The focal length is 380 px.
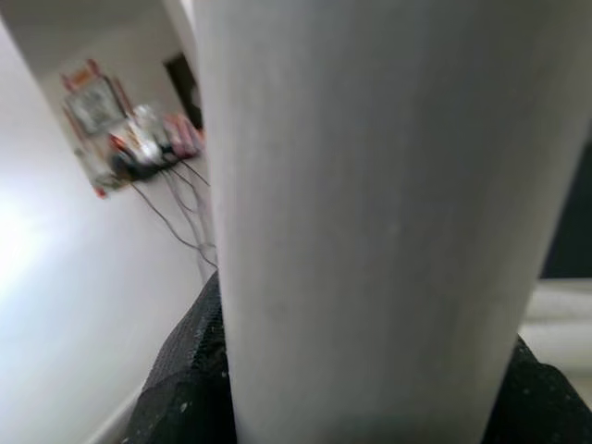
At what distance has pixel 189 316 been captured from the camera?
0.238ft

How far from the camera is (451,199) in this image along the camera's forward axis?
0.158ft

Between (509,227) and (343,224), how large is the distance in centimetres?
2.3

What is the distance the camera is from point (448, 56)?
42 mm

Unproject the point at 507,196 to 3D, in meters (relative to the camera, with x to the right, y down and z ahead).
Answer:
(0.027, -0.003, 0.049)

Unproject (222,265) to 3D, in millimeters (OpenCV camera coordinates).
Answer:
(-12, 8, 61)

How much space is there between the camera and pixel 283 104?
0.05 m

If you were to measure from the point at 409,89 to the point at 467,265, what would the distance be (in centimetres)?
2.5

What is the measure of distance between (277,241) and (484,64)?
34 millimetres

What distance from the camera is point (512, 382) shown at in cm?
6.4

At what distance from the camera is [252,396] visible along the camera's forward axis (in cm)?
5.8

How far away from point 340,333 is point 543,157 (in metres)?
0.04

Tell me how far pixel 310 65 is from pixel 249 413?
52 millimetres

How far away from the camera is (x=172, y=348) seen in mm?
64

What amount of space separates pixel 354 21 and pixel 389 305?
0.04m

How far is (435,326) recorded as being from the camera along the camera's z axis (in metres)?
0.06

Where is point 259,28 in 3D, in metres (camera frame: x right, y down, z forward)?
(-0.005, -0.024, 0.046)

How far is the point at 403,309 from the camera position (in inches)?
2.12
